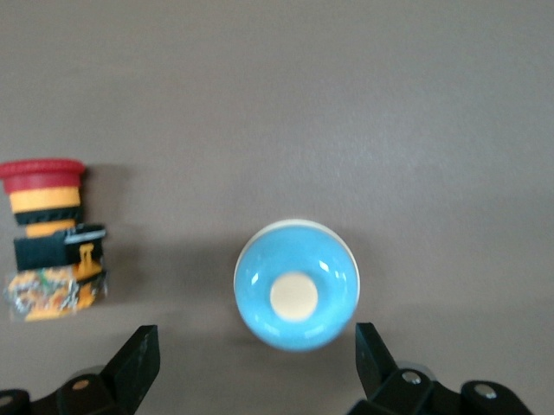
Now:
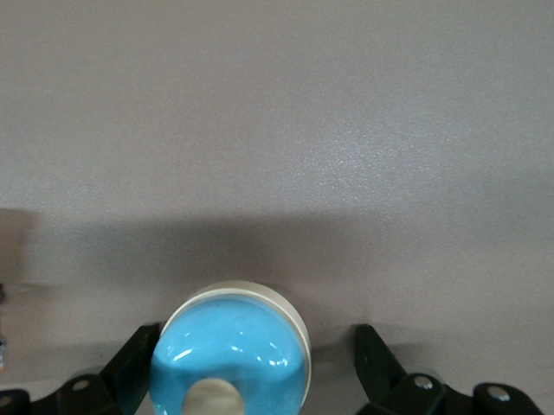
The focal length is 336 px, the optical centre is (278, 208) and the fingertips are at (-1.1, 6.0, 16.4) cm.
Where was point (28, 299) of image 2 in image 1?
[126, 237]
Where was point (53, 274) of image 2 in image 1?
[145, 216]
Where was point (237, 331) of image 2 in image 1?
[306, 247]
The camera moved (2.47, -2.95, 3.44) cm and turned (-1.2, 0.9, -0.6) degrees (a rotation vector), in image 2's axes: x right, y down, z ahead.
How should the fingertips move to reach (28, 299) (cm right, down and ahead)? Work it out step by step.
In image 1: (126, 237)
Lens distortion: small
Corrected for the turn = (126, 237) rotated by (1.2, -0.9, 0.6) degrees = (120, 228)
Parallax in x = 120 - 28 = 92 px
Pixels from centre = 120 - 278 = -158 px
Depth = (focal length · move right - pixels from centre · move ahead) / parallax = (336 · 2.47 - (-158) · 3.44) / 92 = (829.92 - (-543.52)) / 92 = 1373.44 / 92 = 14.9 cm
Right of the camera = (x - centre x) · depth / focal length = (28 - 278) · 14.9 / 336 = -11.1 cm
Down from the camera = (y - centre y) · depth / focal length = (299 - 208) · 14.9 / 336 = 4.0 cm
From the fingertips = (right, down, depth) - fingertips = (-11.1, 4.0, 14.9) - (-1.1, 6.0, 16.4) = (-10.0, -2.0, -1.5) cm
Between the fingers? no
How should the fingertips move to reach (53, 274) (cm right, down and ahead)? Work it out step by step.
In image 1: (145, 216)
Lens distortion: small
Corrected for the turn = (145, 216) rotated by (1.2, -0.9, 0.6) degrees = (139, 208)
Parallax in x = 139 - 53 = 86 px
Pixels from centre = 139 - 278 = -139 px
Depth = (focal length · move right - pixels from centre · move ahead) / parallax = (336 · 2.47 - (-139) · 3.44) / 86 = (829.92 - (-478.16)) / 86 = 1308.08 / 86 = 15.2 cm
Right of the camera = (x - centre x) · depth / focal length = (53 - 278) · 15.2 / 336 = -10.2 cm
Down from the camera = (y - centre y) · depth / focal length = (274 - 208) · 15.2 / 336 = 3.0 cm
From the fingertips = (right, down, depth) - fingertips = (-10.2, 3.0, 15.2) - (-1.1, 6.0, 16.4) = (-9.1, -3.0, -1.2) cm
Between the fingers? no
